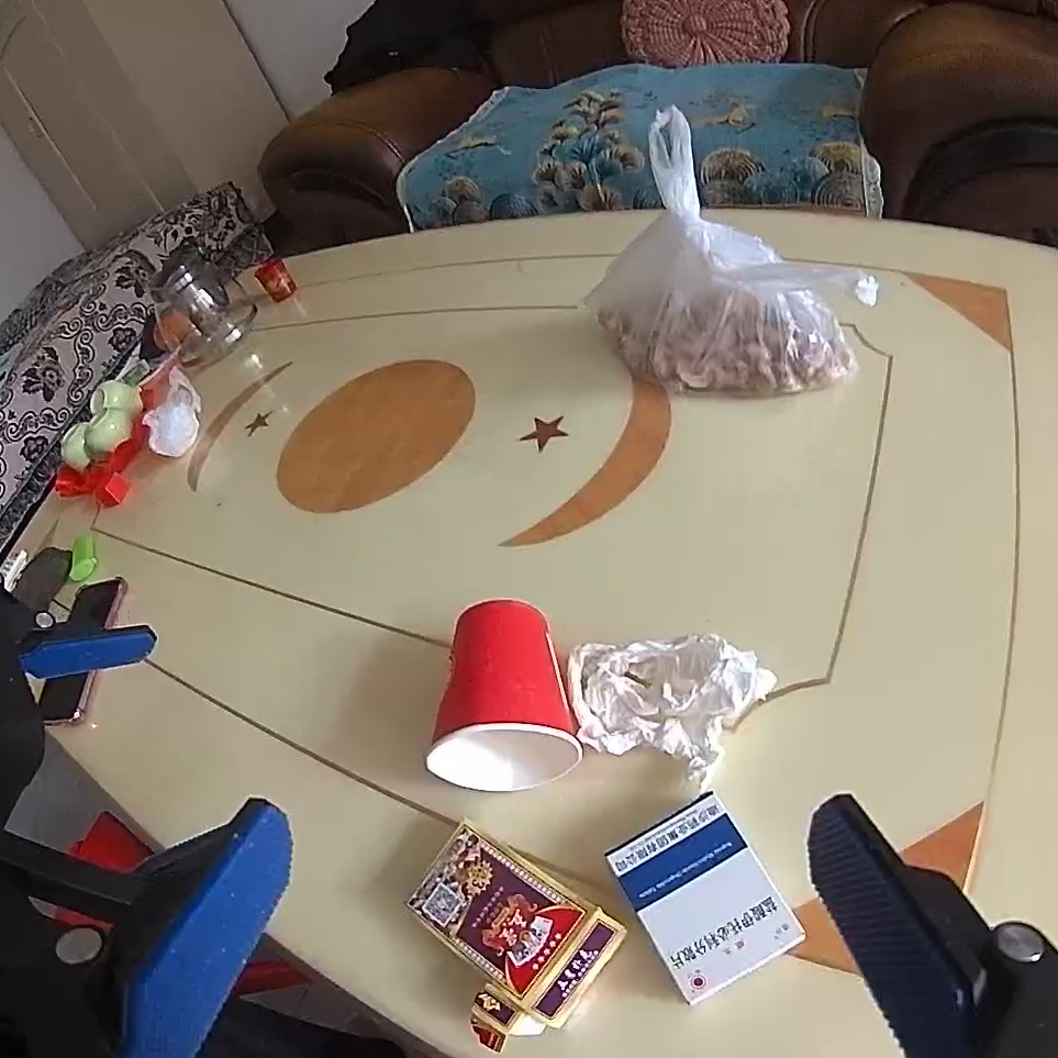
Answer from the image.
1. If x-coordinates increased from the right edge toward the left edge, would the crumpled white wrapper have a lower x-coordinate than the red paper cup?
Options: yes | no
yes
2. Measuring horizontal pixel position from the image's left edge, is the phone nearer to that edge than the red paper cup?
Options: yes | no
yes
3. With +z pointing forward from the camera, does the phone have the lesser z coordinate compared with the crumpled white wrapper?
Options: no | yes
no
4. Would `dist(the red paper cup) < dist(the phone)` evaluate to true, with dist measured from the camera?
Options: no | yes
yes
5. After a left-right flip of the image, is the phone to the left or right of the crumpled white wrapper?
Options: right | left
right
